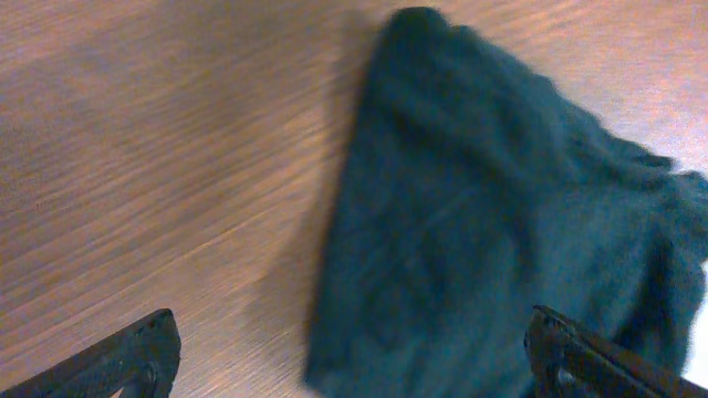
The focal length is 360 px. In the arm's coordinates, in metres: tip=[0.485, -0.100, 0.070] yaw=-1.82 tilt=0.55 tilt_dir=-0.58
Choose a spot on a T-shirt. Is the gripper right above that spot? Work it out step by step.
T-shirt: pixel (486, 231)
Where the gripper would land: (320, 280)
Gap right in the picture ≈ 0.080 m
Gap up in the picture ≈ 0.023 m
Picture right, in the arm's axes = (cos(yaw), sin(yaw)) = (cos(-1.82), sin(-1.82)) = (-0.247, -0.969)
Picture up, in the arm's axes = (-sin(yaw), cos(yaw)) = (0.969, -0.247)
Move = gap right × picture right + gap up × picture up = 0.080 × (-0.247, -0.969) + 0.023 × (0.969, -0.247) = (0.003, -0.083) m
Goal = tip + move = (0.485, -0.100) + (0.003, -0.083) = (0.488, -0.183) m
Distance to move = √(0.003² + (-0.083)²) = 0.083 m
Lined up (within 0.02 m)? 0.083 ≥ 0.02, so no
